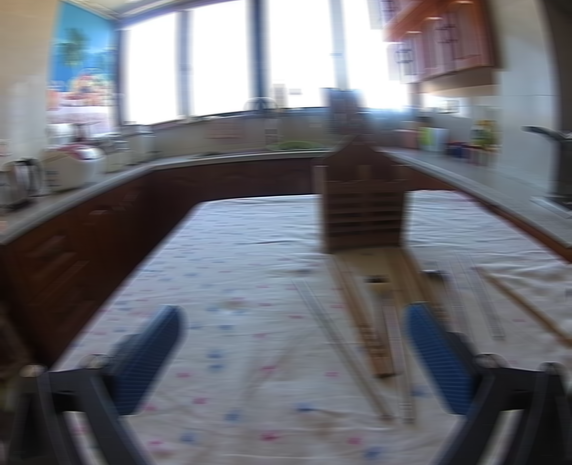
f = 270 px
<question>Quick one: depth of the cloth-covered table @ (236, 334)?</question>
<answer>10.4 in</answer>
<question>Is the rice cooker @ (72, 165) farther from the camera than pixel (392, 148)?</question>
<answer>No</answer>
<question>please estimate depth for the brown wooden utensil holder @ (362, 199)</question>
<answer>15.8 in</answer>
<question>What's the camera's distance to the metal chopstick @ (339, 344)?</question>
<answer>9.5 in</answer>
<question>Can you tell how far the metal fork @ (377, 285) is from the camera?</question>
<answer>12.4 in</answer>
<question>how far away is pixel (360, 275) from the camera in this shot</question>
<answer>14.2 in</answer>
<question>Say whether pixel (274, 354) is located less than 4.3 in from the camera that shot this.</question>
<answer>No</answer>
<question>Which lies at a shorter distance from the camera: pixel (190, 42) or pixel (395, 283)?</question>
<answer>Pixel (395, 283)</answer>
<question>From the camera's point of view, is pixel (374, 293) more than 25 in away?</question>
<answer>No</answer>
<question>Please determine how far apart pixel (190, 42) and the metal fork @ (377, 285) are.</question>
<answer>96.7 in</answer>
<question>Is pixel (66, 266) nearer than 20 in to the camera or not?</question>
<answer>No</answer>
